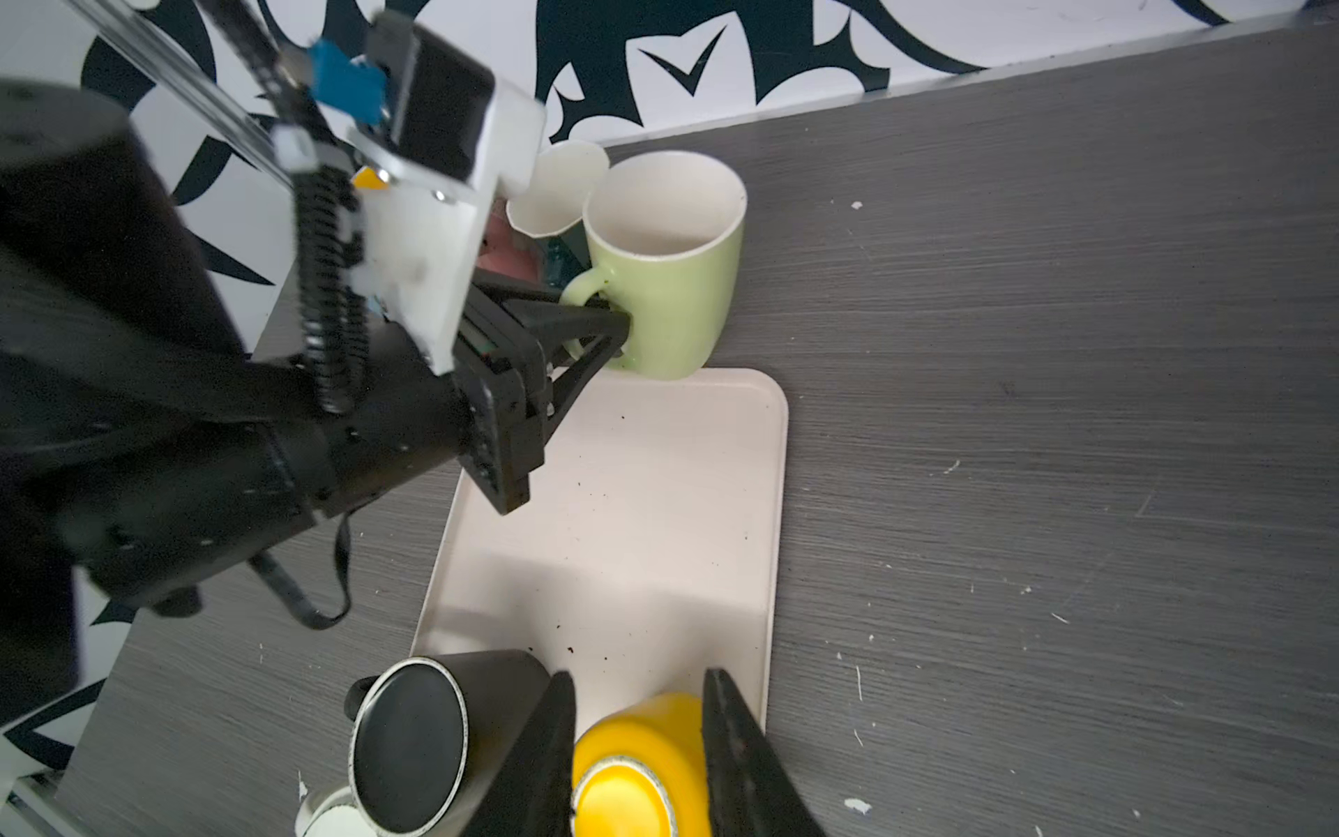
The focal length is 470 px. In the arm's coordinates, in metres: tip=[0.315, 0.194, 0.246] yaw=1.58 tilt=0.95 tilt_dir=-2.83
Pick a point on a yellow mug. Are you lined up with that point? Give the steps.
Yellow mug: at (646, 768)
Going straight down, the gripper lands at: (777, 662)
Error right in the image ~ -0.049 m
Error up in the image ~ -0.038 m
Image right, in the arm's axes = (cos(yaw), sin(yaw)) = (cos(1.58), sin(1.58)) = (-0.009, 1.000)
Image up, in the arm's axes = (-sin(yaw), cos(yaw)) = (-1.000, -0.009)
Move = error right * image right + error up * image up = -0.049 * (-0.009, 1.000) + (-0.038) * (-1.000, -0.009) = (0.038, -0.049) m
Goal = tip + move = (0.315, 0.194) + (0.038, -0.049) = (0.353, 0.145) m
Distance to move = sqrt(0.038**2 + (-0.049)**2) = 0.062 m
Lined up (within 0.02 m)? 0.062 >= 0.02, so no
